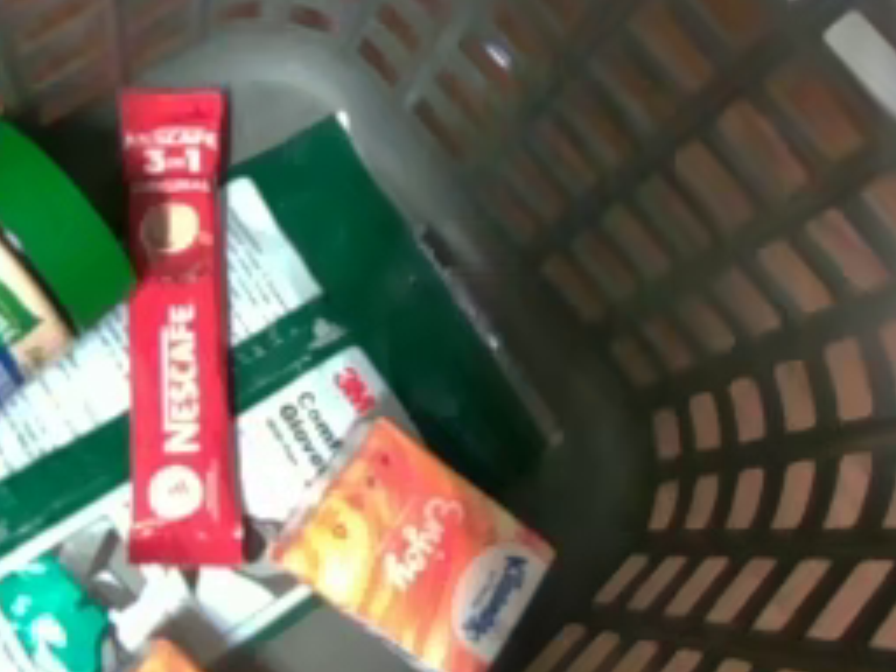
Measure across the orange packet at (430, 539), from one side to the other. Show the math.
True size ≈ 5.3 cm
Edge pixels: (367, 629), (470, 484)
Apparent size = sqrt((470 - 367)^2 + (629 - 484)^2) = 178 px
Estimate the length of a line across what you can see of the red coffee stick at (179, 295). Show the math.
True size ≈ 15.6 cm
Edge pixels: (174, 91), (186, 563)
Apparent size = sqrt((186 - 174)^2 + (563 - 91)^2) = 472 px
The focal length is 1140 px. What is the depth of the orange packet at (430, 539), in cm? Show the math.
Depth = focal length * true size / apparent size = 1140 * 5.3 / 178 = 33.9 cm
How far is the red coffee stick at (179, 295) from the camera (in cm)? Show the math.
Depth = focal length * true size / apparent size = 1140 * 15.6 / 472 = 37.7 cm
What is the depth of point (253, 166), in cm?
39.6
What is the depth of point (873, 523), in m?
0.283
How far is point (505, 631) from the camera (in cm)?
35.3
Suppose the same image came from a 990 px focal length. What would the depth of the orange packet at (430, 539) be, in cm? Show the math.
Depth = focal length * true size / apparent size = 990 * 5.3 / 178 = 29.5 cm
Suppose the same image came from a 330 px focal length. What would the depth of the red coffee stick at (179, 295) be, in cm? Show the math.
Depth = focal length * true size / apparent size = 330 * 15.6 / 472 = 10.9 cm
